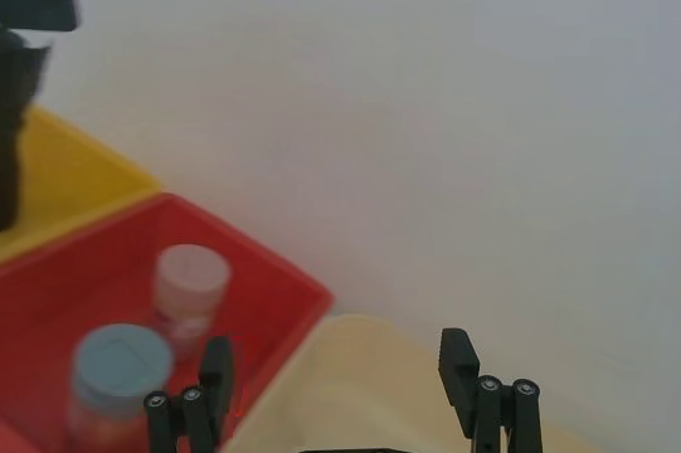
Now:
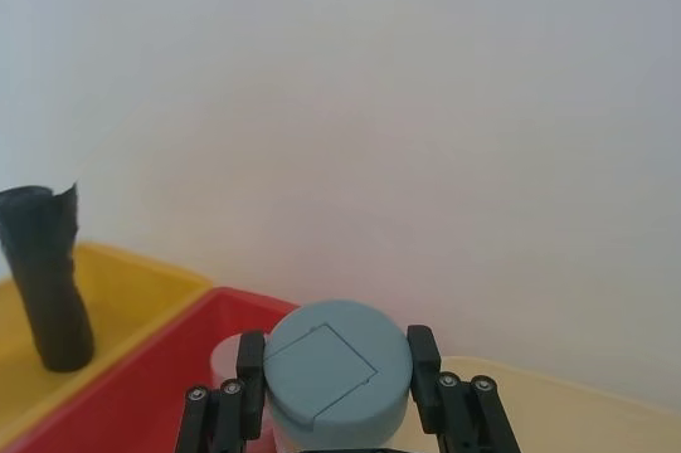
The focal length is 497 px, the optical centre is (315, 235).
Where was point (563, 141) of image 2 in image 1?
[440, 155]
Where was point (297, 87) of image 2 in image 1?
[237, 24]
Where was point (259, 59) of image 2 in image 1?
out of view
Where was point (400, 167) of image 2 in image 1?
[307, 131]
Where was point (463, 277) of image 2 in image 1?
[328, 239]
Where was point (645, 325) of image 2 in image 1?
[449, 310]
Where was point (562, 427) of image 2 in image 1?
[370, 371]
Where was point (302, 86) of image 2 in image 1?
[242, 25]
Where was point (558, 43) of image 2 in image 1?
[462, 79]
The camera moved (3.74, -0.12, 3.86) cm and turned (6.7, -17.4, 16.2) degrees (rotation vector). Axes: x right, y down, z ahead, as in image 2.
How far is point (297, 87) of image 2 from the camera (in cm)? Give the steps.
In image 1: (237, 24)
Lens distortion: small
Corrected for the turn = (237, 24) rotated by (-6.7, 17.4, -16.2) degrees = (342, 100)
Shift in x = 342 − 297 = 45 px
Pixels from centre = 342 − 315 = 27 px
Depth = (focal length × move right − pixels from centre × move ahead) / shift = (497 × 3.74 − 27 × 3.86) / 45 = (1858.78 − 104.22) / 45 = 1754.56 / 45 = 39.0 cm
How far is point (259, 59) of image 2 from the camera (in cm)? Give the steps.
In image 1: out of view, so can't triangulate
Estimated depth ≈ 40.5 cm
